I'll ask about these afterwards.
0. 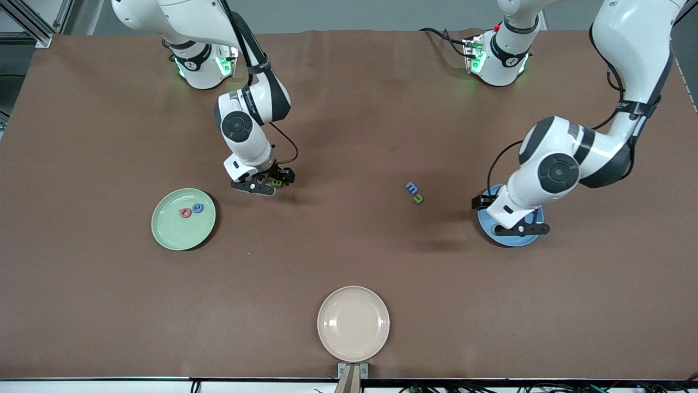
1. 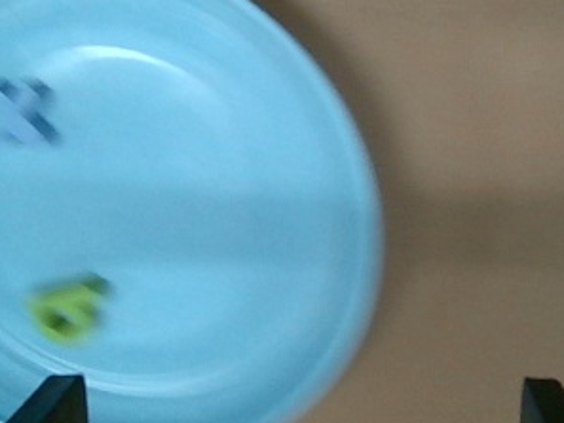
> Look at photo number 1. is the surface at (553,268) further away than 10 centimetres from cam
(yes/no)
yes
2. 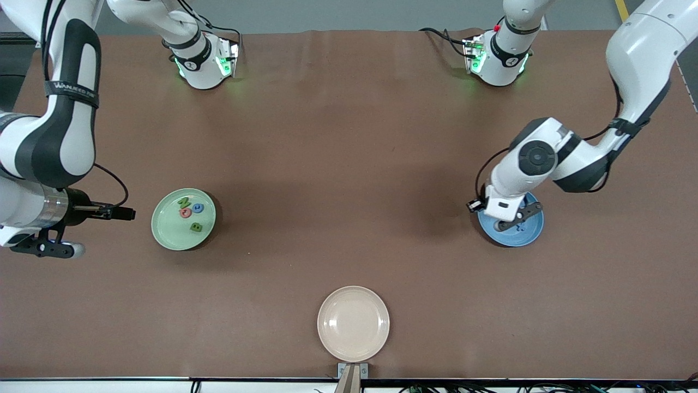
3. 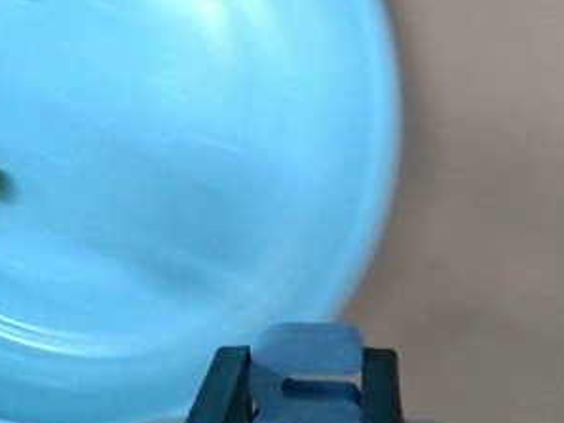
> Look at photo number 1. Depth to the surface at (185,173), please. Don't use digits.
twenty-eight centimetres
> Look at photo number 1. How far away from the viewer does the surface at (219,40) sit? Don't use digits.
twenty-five centimetres
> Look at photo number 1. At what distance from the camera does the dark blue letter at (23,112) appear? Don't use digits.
twenty-seven centimetres
